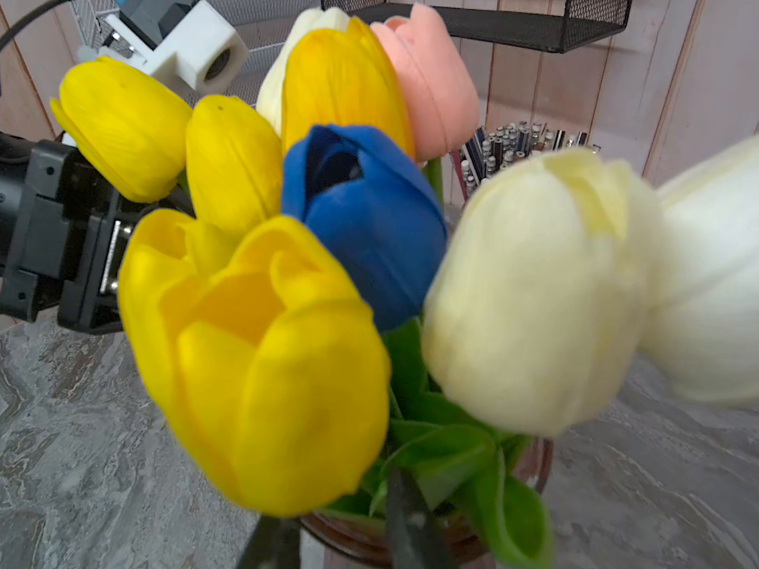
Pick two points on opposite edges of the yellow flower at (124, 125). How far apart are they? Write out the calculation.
Actual size ≈ 3.2 cm
Edge pixels: (89, 160), (164, 86)
Size in the image = √((164 - 89)² + (160 - 86)²) = 105 px
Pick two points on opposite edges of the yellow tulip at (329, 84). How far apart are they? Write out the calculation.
Actual size ≈ 2.9 cm
Edge pixels: (284, 83), (400, 88)
Size in the image = √((400 - 284)² + (88 - 83)²) = 116 px
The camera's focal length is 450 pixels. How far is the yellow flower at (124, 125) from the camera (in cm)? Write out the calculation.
Distance from the camera = focal length · actual size / size in the image = 450 · 3.2 / 105 = 13.7 cm
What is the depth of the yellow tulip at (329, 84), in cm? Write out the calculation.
Distance from the camera = focal length · actual size / size in the image = 450 · 2.9 / 116 = 11.2 cm
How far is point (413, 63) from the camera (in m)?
0.13
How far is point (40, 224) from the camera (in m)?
0.16
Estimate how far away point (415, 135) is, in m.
0.13
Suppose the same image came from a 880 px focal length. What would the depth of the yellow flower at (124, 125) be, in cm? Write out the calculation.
Distance from the camera = focal length · actual size / size in the image = 880 · 3.2 / 105 = 26.8 cm
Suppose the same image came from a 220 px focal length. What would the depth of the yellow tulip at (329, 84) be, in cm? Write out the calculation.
Distance from the camera = focal length · actual size / size in the image = 220 · 2.9 / 116 = 5.5 cm
